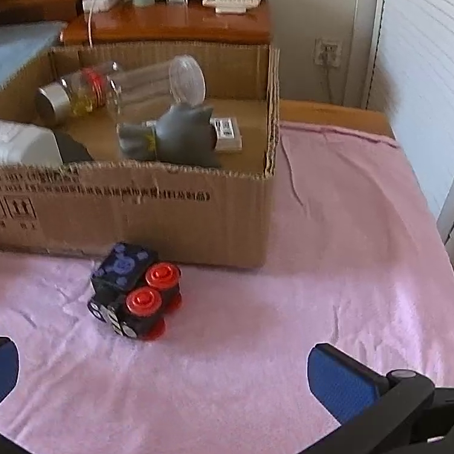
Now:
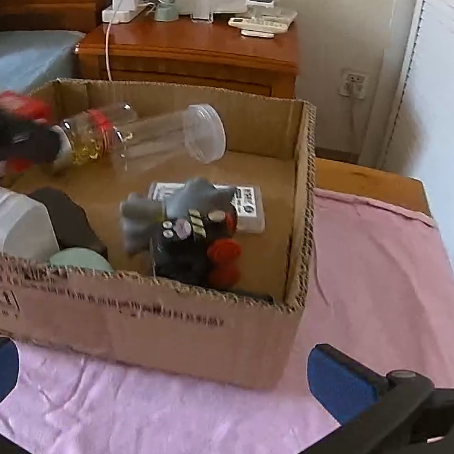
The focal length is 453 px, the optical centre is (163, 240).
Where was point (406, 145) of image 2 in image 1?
[382, 105]
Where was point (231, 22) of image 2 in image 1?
[205, 2]
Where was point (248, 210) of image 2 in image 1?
[227, 133]
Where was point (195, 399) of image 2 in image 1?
[193, 281]
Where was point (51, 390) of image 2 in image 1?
[66, 288]
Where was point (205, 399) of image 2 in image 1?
[202, 280]
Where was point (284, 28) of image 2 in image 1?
[256, 3]
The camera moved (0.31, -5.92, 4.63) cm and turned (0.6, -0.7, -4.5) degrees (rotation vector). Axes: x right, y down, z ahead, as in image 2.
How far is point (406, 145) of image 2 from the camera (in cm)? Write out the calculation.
In image 1: (382, 105)
Lens distortion: too large to triangulate
Depth by eye ≈ 103.6 cm
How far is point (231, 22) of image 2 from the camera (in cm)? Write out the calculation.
In image 1: (205, 2)
Lens distortion: too large to triangulate
Depth by eye ≈ 93.1 cm
